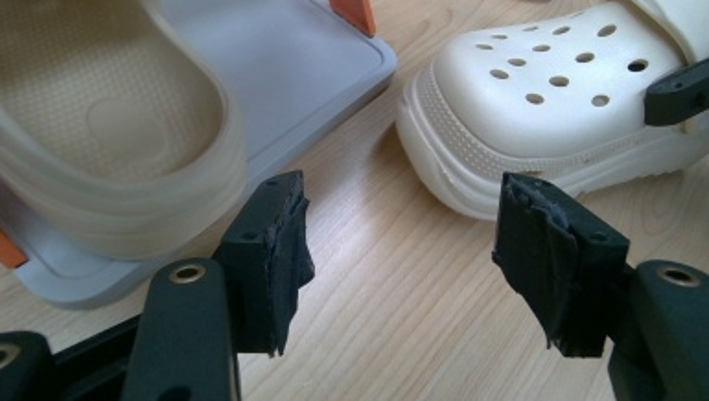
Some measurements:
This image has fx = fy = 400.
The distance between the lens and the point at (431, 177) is 20 cm.
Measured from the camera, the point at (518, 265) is 9 cm away.
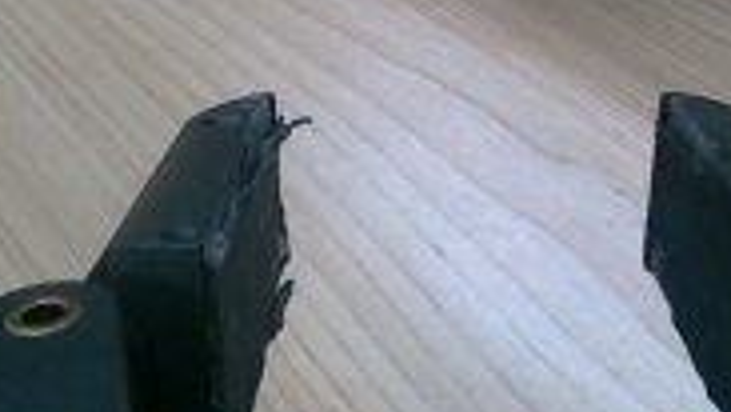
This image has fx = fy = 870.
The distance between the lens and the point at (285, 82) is 22 cm.
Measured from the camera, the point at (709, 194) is 9 cm away.
